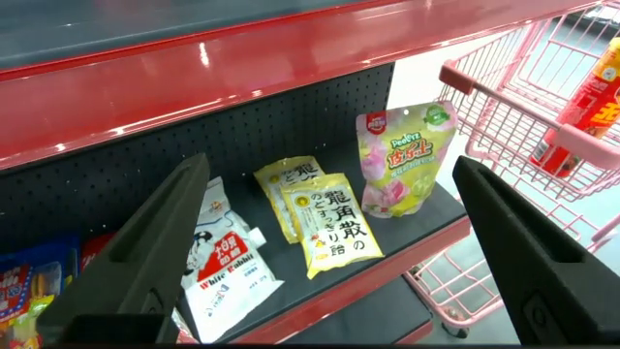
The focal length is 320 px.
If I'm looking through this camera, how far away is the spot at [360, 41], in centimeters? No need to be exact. 20 cm
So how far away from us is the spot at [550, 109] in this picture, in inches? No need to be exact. 29 in
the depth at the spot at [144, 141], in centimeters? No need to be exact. 52 cm
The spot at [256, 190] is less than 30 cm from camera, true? No
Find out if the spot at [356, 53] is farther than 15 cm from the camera Yes
